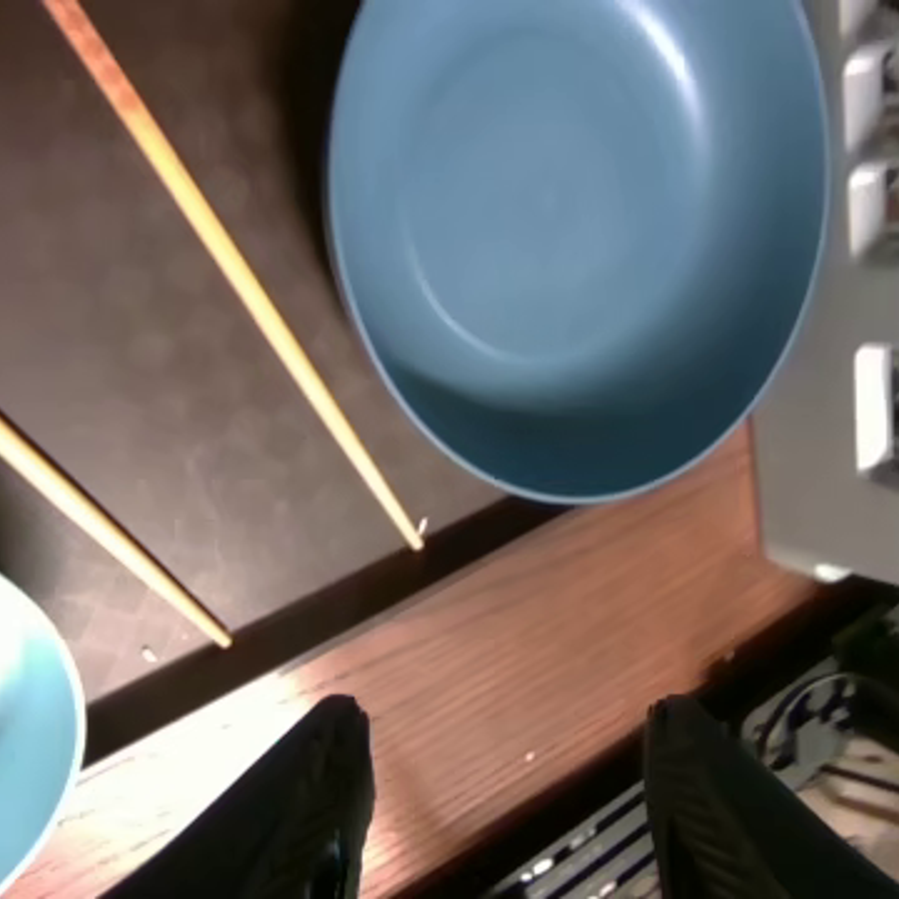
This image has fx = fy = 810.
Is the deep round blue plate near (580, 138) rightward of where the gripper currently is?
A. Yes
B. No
A. Yes
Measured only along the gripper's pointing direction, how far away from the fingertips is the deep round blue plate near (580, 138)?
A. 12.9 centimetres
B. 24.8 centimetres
B. 24.8 centimetres
